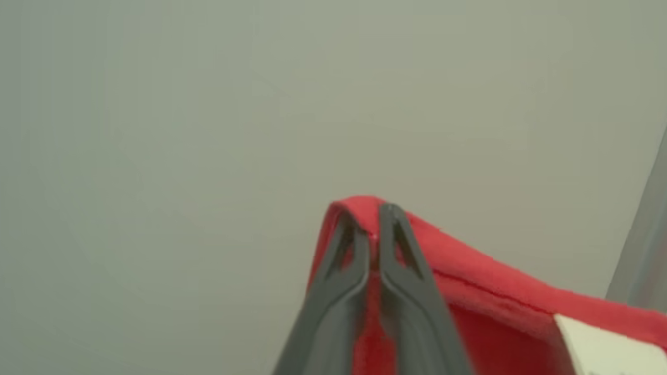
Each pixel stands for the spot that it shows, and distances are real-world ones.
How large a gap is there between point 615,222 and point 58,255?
0.472 metres

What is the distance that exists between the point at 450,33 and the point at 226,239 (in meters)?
0.239

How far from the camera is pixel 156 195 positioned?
0.330m

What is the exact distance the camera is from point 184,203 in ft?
1.090

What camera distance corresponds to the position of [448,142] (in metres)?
0.321

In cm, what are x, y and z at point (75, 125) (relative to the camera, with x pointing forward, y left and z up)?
(31.5, 19.3, 4.6)

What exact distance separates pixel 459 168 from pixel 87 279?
32.2 cm

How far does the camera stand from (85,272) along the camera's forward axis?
1.134ft

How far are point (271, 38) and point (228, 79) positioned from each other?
0.145 feet

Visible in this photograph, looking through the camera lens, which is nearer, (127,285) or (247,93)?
(247,93)

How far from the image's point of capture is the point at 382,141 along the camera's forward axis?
320 mm

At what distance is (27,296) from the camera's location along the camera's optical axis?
351 mm

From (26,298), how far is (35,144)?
0.445 ft

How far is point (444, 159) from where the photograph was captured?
32.4 cm

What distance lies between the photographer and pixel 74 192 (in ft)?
1.077

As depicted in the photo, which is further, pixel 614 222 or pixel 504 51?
pixel 614 222

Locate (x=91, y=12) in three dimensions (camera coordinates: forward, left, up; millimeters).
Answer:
(295, 170, 123)

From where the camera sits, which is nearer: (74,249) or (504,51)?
(504,51)

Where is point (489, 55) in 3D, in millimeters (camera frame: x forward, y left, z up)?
(304, -119, 100)

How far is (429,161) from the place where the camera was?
325 mm

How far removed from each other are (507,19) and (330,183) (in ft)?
0.600
